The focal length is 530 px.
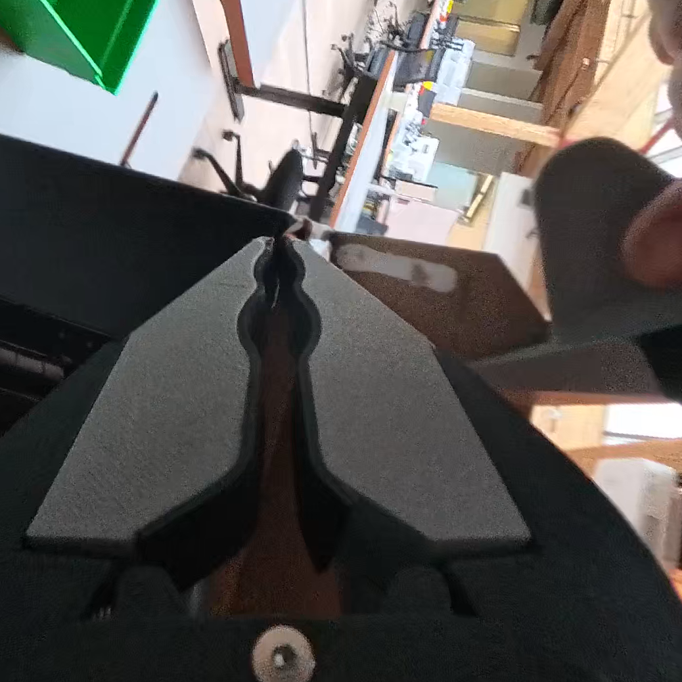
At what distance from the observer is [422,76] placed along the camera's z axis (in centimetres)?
470.2

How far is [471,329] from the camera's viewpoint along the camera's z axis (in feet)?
0.52

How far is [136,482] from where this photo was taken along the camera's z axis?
7.0 centimetres

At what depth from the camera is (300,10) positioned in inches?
134.99

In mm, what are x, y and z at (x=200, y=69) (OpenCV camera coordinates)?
(-244, -464, 835)

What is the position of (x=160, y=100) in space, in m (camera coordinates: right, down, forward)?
(-0.280, -0.371, 0.750)

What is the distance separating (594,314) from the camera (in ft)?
0.42

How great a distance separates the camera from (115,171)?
16.5 centimetres

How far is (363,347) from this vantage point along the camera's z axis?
9.7 cm

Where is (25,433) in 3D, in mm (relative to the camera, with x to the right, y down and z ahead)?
(-47, 13, 74)

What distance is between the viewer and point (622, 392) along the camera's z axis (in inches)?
4.88

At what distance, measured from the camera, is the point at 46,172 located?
16.6 cm
